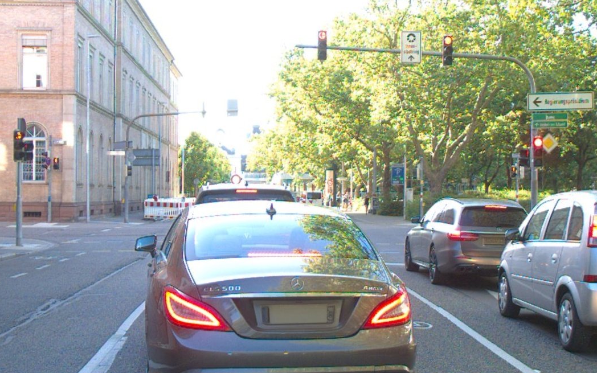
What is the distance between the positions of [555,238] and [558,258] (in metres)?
0.37

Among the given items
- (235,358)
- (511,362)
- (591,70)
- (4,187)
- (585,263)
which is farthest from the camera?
(591,70)

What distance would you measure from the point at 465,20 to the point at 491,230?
31.5 m

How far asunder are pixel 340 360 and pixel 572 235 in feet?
14.9

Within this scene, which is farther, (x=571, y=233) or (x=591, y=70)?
(x=591, y=70)

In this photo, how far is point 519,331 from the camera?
10.7 m

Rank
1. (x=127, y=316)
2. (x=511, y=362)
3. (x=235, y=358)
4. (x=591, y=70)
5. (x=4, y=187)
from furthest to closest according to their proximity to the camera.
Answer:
(x=591, y=70) > (x=4, y=187) > (x=127, y=316) > (x=511, y=362) > (x=235, y=358)

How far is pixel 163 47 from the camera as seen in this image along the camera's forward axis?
258ft

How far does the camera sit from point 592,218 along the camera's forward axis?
9.27m

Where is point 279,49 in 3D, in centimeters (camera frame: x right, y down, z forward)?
(-144, -1018, 7189)

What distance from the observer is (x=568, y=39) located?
48.3m

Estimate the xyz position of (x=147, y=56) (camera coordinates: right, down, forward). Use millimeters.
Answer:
(-11434, -9329, 69294)

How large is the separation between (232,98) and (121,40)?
12006 millimetres

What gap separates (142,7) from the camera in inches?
2462

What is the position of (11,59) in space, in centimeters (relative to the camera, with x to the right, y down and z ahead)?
(-1375, -582, 4385)

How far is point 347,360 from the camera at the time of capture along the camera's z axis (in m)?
5.59

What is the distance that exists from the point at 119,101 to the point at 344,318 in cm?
5218

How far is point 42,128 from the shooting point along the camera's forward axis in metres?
44.0

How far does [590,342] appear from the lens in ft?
30.5

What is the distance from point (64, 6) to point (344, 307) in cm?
4098

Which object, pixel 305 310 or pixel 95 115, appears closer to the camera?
pixel 305 310

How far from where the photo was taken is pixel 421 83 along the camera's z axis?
5486cm

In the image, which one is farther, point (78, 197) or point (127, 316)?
point (78, 197)
